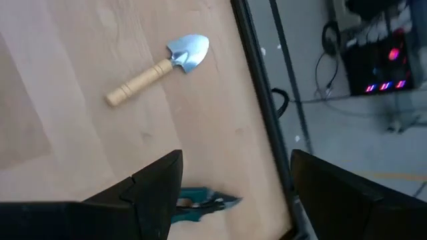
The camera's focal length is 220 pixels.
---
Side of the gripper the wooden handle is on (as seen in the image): left
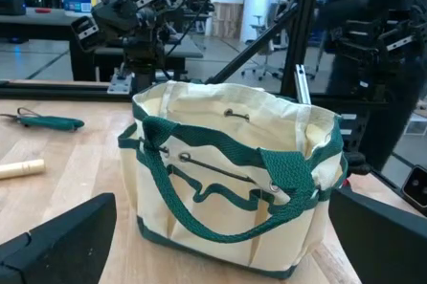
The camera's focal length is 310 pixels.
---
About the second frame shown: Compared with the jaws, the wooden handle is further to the left in the image.
